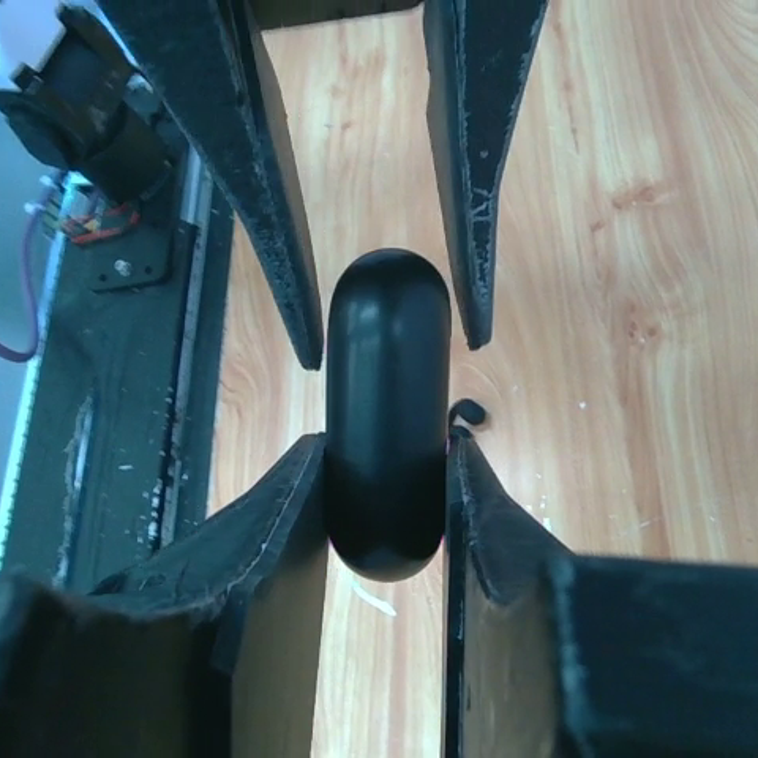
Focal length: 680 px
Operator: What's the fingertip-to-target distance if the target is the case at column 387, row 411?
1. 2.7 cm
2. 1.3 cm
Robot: 1
